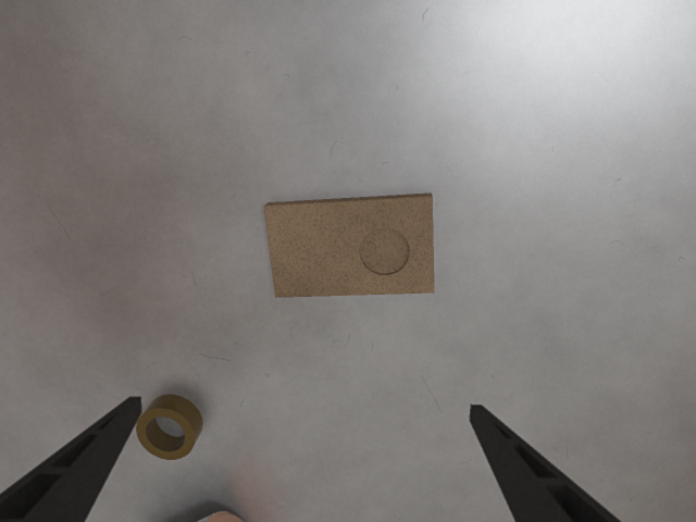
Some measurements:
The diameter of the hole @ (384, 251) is 33 mm.
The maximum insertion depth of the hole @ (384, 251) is 3 mm.
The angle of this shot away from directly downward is 19°.
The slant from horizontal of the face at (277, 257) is 0°.
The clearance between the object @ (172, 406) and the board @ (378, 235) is 122 mm.
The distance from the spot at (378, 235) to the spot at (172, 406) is 208 mm.
